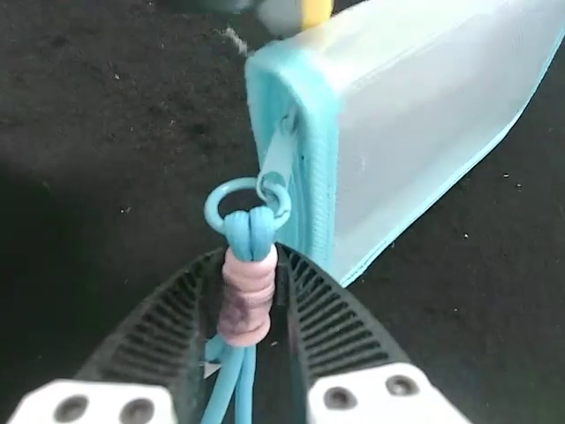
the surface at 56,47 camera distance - 20.5 cm
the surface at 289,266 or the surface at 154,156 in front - the surface at 289,266
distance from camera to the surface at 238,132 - 21.8 cm
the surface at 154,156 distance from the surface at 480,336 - 20.0 cm
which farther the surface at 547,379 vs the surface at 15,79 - the surface at 547,379
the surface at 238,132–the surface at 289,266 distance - 12.0 cm
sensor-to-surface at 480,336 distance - 22.3 cm
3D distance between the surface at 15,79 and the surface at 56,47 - 2.7 cm
